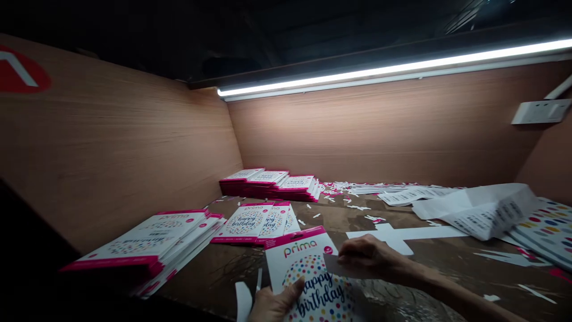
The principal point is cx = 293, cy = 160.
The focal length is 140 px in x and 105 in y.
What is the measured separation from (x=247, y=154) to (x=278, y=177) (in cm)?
27.5

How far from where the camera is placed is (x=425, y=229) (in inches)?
15.48

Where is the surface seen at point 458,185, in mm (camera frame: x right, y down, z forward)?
(749, 149, 640)

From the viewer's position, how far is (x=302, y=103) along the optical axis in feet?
1.97

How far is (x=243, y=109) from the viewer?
2.168 feet

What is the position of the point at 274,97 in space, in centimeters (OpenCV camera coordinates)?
(-8.7, -36.1, 61.2)

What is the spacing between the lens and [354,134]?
24.76 inches

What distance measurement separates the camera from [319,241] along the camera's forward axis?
11.87 inches

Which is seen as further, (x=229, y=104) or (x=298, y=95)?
(x=229, y=104)

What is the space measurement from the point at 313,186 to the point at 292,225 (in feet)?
0.82

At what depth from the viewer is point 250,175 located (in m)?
0.68

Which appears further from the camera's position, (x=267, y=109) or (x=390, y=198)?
(x=267, y=109)

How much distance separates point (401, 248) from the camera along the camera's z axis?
0.33 meters

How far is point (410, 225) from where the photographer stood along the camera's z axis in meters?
0.41

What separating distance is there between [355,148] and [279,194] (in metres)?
0.44

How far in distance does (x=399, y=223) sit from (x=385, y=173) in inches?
13.00

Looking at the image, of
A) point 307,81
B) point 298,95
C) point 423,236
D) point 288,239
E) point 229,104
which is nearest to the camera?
point 288,239

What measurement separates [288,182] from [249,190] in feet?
0.59

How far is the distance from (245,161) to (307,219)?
0.55m

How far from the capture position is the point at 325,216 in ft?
1.57

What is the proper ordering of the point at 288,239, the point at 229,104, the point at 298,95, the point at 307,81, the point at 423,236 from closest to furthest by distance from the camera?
1. the point at 288,239
2. the point at 423,236
3. the point at 307,81
4. the point at 298,95
5. the point at 229,104

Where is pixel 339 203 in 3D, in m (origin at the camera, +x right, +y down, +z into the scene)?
(0.175, 0.223, 0.553)

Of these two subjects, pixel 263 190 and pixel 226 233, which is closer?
pixel 226 233
